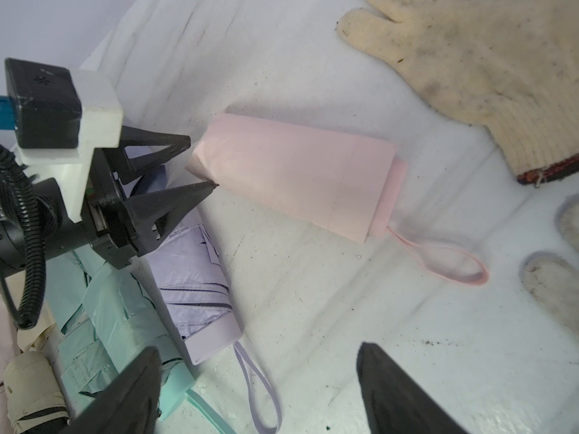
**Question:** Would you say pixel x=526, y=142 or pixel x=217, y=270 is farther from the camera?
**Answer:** pixel x=217, y=270

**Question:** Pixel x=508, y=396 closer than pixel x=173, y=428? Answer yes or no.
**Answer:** yes

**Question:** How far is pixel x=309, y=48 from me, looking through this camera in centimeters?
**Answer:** 26

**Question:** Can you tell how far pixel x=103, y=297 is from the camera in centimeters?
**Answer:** 26

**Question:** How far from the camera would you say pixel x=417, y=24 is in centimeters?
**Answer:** 21

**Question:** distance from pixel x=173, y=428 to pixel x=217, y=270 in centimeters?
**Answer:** 17

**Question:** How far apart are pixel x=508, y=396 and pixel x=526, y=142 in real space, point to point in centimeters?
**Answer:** 15

